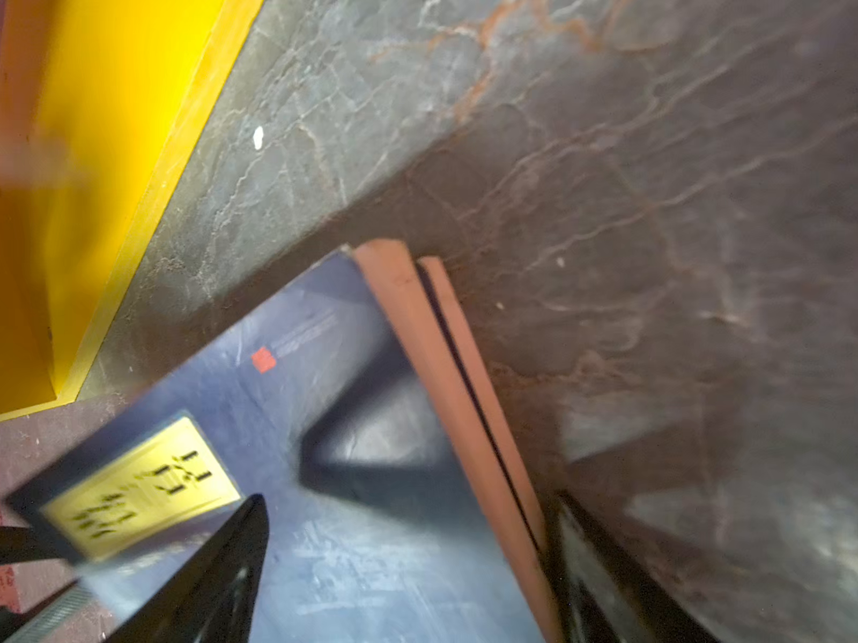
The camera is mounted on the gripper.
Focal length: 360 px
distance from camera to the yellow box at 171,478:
123 mm
